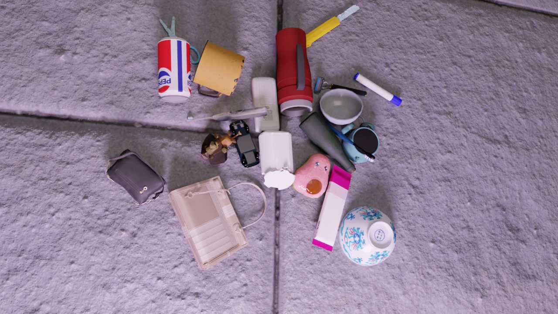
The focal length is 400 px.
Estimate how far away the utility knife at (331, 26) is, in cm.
105.9
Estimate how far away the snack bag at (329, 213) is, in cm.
95.4
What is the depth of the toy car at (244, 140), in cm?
92.7
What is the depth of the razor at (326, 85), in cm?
103.2
